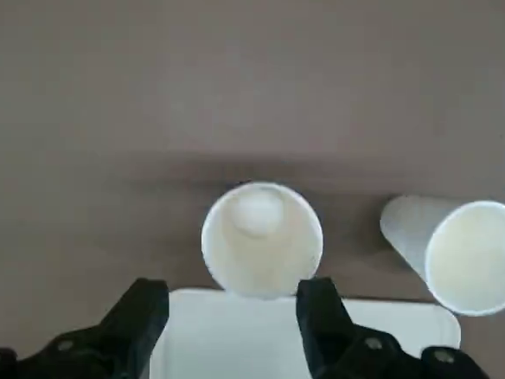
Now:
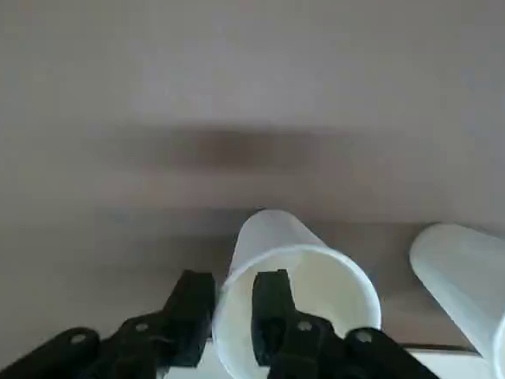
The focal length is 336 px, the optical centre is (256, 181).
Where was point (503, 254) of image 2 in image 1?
[438, 205]
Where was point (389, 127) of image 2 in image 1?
[358, 119]
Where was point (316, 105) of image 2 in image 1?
[300, 102]
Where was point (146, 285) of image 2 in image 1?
[167, 247]
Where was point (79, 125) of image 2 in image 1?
[117, 119]
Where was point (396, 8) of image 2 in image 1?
[359, 28]
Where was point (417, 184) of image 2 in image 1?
[382, 164]
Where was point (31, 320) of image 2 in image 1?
[74, 276]
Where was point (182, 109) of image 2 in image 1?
[197, 106]
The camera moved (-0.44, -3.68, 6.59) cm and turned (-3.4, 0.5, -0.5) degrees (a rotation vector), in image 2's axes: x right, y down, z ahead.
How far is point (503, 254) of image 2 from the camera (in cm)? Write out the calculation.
Same point in image 1: (438, 205)
Lens distortion: small
Corrected for the turn = (438, 205) rotated by (3.4, -0.5, 0.5) degrees = (434, 187)
Shift in x = 434 - 503 = -69 px
Pixels from centre = 434 - 256 = 178 px
Depth = (focal length * move right - pixels from centre * move ahead) / shift = (336 * (-0.44) - 178 * 6.59) / (-69) = (-147.84 - 1173.02) / (-69) = -1320.86 / (-69) = 19.1 cm
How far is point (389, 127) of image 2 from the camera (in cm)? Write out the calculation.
Same point in image 1: (358, 119)
Lens distortion: small
Corrected for the turn = (358, 119) rotated by (3.4, -0.5, 0.5) degrees = (357, 99)
Shift in x = 357 - 389 = -32 px
Pixels from centre = 357 - 256 = 101 px
Depth = (focal length * move right - pixels from centre * move ahead) / shift = (336 * (-0.44) - 101 * 6.59) / (-32) = (-147.84 - 665.59) / (-32) = -813.43 / (-32) = 25.4 cm
